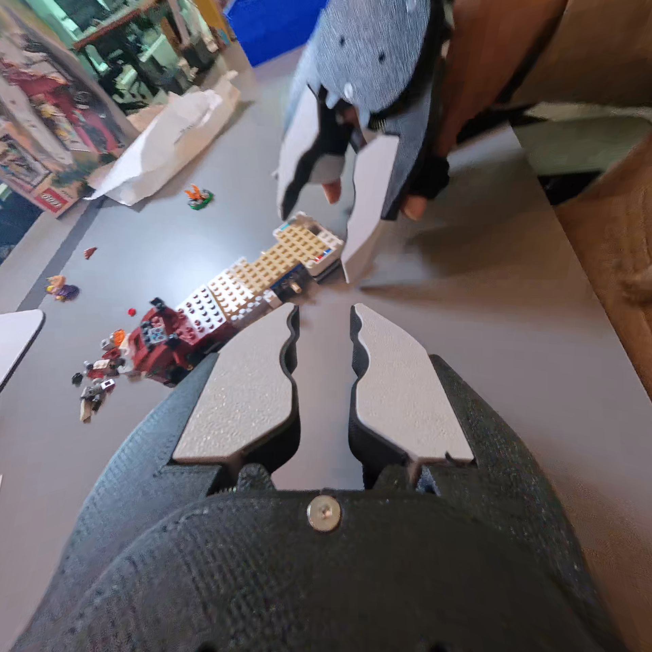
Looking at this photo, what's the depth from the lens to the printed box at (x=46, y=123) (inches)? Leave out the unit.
17.0
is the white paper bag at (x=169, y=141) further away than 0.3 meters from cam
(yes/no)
Yes
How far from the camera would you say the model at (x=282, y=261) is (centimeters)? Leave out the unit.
22.2
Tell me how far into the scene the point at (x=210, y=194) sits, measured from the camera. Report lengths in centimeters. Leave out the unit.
34.9
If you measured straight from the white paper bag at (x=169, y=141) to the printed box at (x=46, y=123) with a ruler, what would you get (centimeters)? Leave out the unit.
21.9
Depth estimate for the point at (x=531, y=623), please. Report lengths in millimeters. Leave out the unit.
38
